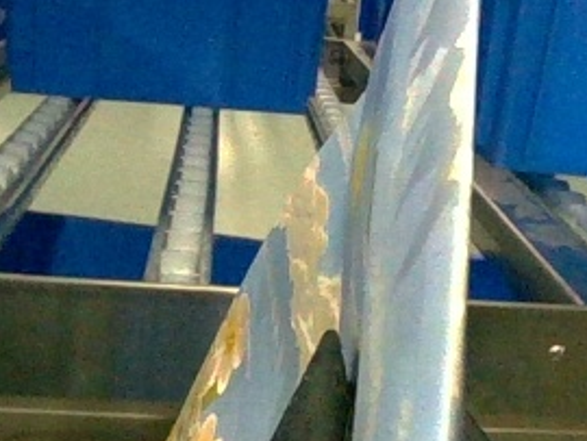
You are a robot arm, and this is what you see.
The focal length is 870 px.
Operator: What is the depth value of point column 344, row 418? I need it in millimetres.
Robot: approx. 81 mm
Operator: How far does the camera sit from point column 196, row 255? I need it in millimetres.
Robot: approx. 589 mm
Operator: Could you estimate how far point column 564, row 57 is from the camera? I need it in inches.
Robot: approx. 24.1 in
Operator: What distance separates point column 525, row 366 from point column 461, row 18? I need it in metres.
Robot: approx. 0.358 m
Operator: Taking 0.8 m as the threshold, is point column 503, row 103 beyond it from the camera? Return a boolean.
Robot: false
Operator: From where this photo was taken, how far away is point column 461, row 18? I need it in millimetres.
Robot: approx. 87 mm
